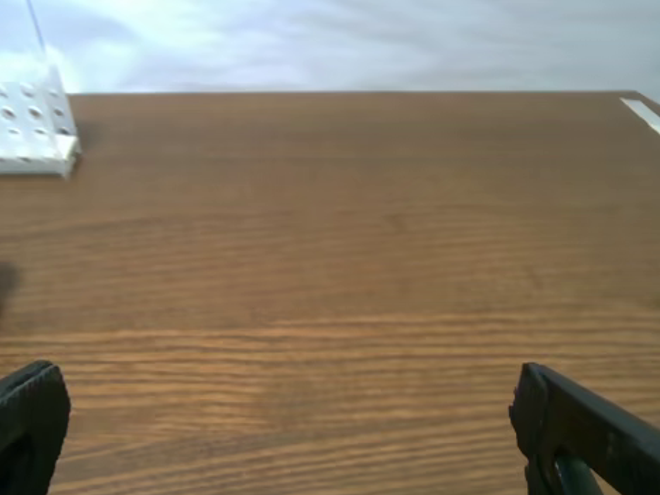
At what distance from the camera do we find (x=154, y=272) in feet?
1.041

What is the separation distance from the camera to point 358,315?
30.5 centimetres

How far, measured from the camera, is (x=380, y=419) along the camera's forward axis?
0.814ft

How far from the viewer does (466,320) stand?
1.017 ft

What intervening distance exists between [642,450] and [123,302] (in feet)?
0.944

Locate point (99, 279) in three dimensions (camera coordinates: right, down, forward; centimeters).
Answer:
(-16.0, 2.2, 30.6)

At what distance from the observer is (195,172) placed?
0.422 metres

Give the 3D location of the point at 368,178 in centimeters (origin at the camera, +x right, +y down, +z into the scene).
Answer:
(3.6, -6.5, 44.1)

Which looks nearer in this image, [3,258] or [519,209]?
[3,258]

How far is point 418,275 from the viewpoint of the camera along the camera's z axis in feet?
1.116

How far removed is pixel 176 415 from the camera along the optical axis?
0.237 m

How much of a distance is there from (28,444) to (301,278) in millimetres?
248

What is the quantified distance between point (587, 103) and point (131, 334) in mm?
632

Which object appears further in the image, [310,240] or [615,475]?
[310,240]

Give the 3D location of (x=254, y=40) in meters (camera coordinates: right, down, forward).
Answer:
(-0.090, -0.246, 0.541)

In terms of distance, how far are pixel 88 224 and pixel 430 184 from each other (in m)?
0.302

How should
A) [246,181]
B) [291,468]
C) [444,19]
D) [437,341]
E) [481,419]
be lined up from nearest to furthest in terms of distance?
1. [291,468]
2. [481,419]
3. [437,341]
4. [246,181]
5. [444,19]

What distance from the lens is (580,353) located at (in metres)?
0.299

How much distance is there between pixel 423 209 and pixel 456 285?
0.094 meters

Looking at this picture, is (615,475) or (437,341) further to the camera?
(437,341)

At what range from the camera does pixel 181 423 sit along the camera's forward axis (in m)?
0.233

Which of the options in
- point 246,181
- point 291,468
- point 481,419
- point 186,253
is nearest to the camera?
point 291,468

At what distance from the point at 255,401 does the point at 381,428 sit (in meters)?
0.068
